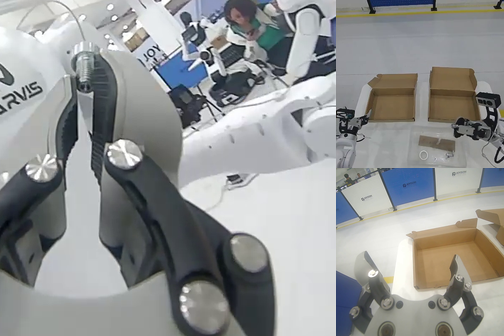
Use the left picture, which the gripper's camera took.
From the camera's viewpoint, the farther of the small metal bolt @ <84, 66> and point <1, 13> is point <1, 13>.
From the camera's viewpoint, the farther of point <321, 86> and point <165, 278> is point <321, 86>.
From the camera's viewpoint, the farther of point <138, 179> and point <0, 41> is point <0, 41>.
